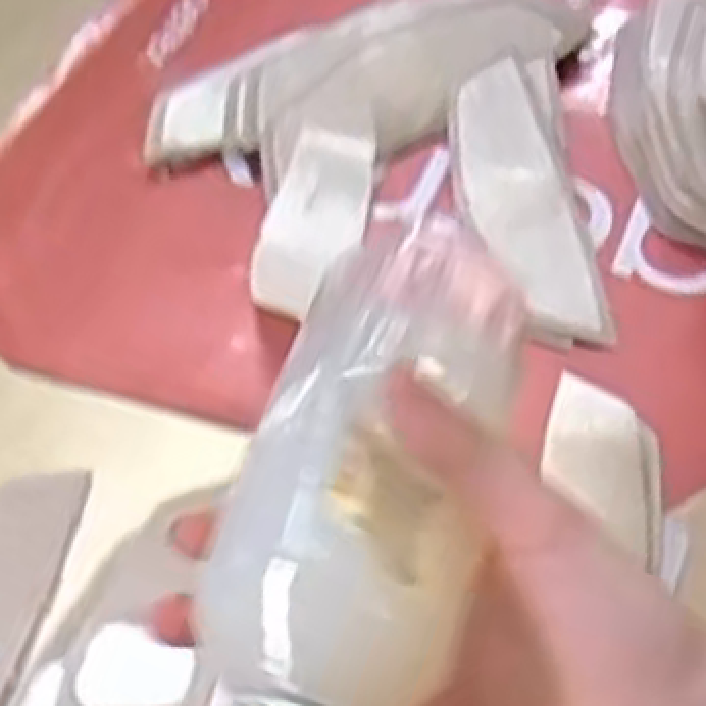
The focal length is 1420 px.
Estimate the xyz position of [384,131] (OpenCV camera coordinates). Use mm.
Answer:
(15, -102, 675)

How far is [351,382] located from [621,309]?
295 mm

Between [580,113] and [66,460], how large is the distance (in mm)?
300

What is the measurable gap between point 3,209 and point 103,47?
0.113m

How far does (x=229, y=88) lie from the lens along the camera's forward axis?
0.685 meters

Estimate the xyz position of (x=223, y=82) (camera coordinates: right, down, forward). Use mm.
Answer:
(-59, -124, 687)

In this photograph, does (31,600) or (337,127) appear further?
(337,127)

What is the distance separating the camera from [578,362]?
59.1 centimetres

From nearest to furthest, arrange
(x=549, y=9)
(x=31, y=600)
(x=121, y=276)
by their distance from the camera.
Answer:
1. (x=31, y=600)
2. (x=121, y=276)
3. (x=549, y=9)

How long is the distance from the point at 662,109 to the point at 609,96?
0.137ft

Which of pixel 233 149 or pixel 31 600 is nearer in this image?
pixel 31 600

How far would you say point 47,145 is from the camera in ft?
2.284

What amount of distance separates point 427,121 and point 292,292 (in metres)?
0.138

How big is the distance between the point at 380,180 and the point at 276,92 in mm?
61

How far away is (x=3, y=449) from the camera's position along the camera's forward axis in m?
0.578

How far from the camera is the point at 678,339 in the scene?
602 mm

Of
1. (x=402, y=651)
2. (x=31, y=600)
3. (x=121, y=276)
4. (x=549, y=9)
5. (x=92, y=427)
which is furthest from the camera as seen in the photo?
(x=549, y=9)

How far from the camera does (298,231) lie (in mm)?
625

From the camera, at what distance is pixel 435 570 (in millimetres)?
324

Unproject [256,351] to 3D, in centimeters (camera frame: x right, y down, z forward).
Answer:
(-4.0, 0.0, 60.3)

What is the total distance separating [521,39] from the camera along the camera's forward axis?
704mm

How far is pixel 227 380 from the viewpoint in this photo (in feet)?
1.947
